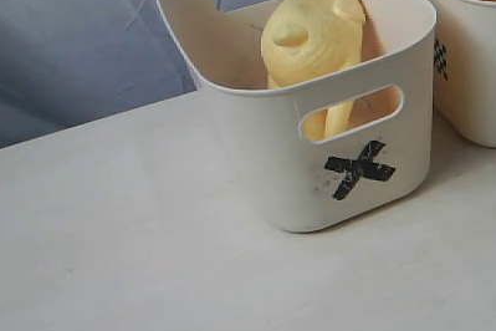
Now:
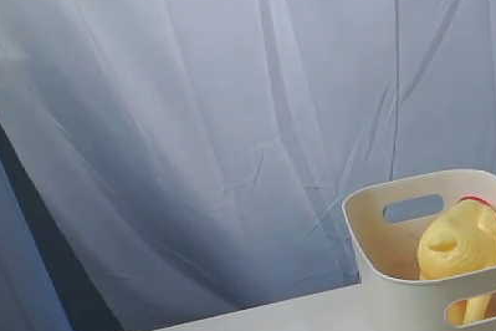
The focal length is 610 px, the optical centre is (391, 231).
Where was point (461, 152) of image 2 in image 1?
out of view
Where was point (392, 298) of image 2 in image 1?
[231, 113]
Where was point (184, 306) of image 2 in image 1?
out of view
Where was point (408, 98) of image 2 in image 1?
out of view
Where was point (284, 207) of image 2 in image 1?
out of view
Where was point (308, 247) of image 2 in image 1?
[130, 46]
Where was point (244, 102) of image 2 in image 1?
out of view
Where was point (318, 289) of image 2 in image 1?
[154, 98]
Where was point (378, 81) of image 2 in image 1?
out of view
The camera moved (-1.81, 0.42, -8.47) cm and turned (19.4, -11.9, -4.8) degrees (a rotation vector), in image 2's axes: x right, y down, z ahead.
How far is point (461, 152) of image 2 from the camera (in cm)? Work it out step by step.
Same point in image 1: out of view, so can't triangulate
Depth by eye ~ 90.8 cm
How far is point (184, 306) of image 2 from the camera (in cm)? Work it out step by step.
Same point in image 1: out of view, so can't triangulate
Depth by eye ~ 105.4 cm
